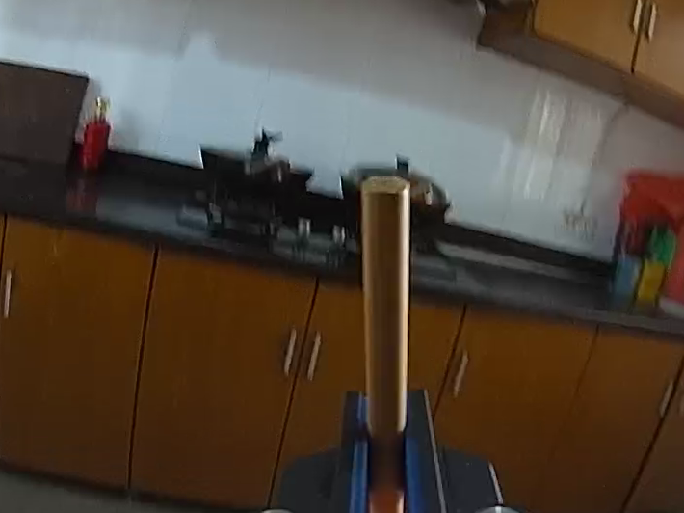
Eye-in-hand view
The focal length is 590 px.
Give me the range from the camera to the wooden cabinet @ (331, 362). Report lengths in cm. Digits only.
142
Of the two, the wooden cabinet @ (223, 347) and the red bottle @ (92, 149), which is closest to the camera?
wooden cabinet
